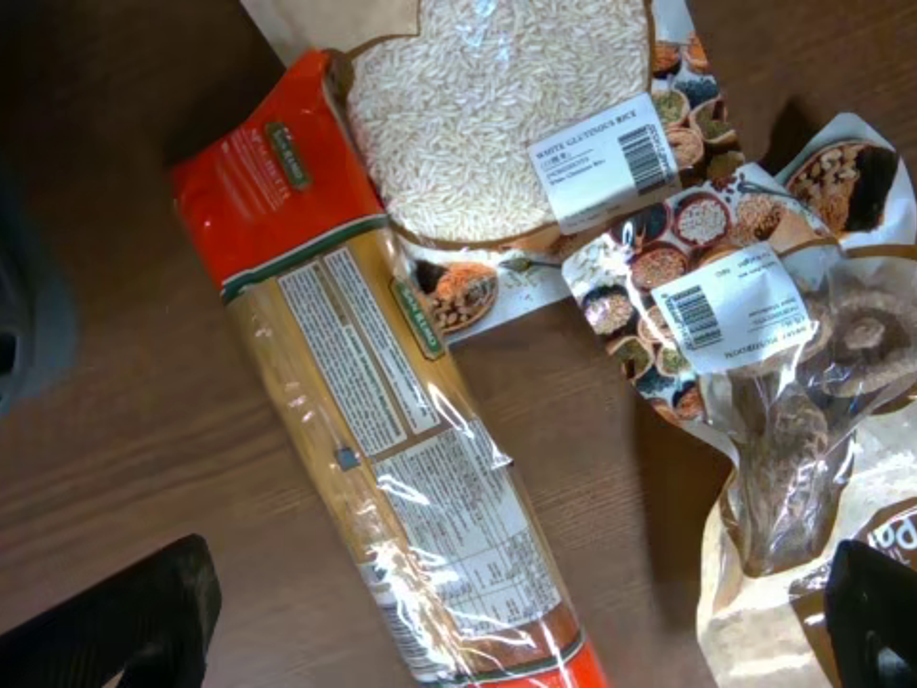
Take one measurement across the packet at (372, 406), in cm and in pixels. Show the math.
True span ≈ 7.0 cm
Endpoints: (295, 441), (456, 369)
Span in the image = √((456 - 295)² + (441 - 369)²) = 176 px
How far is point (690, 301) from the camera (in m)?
0.228
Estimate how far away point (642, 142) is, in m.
0.233
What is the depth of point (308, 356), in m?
0.232
